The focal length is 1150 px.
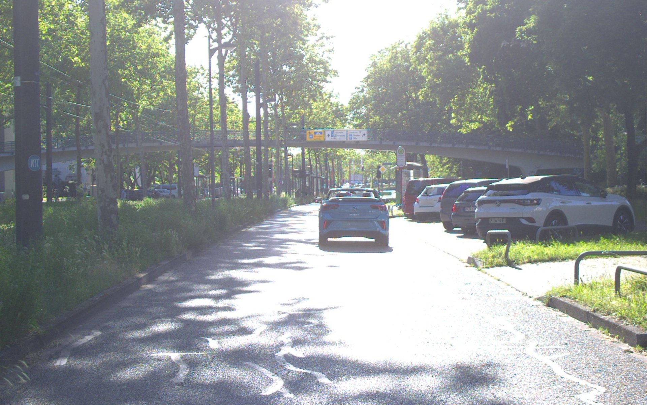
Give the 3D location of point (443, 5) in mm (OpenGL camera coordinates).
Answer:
(7448, 11601, -70104)

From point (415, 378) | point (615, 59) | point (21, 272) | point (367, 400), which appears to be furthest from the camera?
point (615, 59)

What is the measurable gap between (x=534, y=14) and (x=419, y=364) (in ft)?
104

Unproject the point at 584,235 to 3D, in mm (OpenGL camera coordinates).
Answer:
(5621, -775, -24696)

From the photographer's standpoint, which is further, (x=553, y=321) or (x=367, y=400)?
(x=553, y=321)

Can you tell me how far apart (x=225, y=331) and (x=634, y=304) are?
14.3 ft

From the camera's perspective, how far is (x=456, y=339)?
37.6 feet

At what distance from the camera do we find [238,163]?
4643cm

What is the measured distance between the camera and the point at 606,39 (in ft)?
103

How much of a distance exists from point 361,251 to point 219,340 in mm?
15202

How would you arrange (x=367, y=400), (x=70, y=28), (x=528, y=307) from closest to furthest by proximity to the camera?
1. (x=367, y=400)
2. (x=528, y=307)
3. (x=70, y=28)

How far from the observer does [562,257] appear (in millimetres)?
20821

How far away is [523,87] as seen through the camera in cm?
4813

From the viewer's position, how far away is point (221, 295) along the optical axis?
15769 mm

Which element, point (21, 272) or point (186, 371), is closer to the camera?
point (186, 371)

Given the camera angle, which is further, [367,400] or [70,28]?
[70,28]

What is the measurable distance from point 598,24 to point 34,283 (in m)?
24.6

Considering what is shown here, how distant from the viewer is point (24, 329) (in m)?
9.90

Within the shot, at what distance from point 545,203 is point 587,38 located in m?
13.6

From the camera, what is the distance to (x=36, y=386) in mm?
8657

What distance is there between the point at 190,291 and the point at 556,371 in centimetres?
768

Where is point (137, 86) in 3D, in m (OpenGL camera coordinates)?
(-11.98, 7.23, -75.26)

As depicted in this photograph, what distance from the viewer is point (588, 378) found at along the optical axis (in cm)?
934
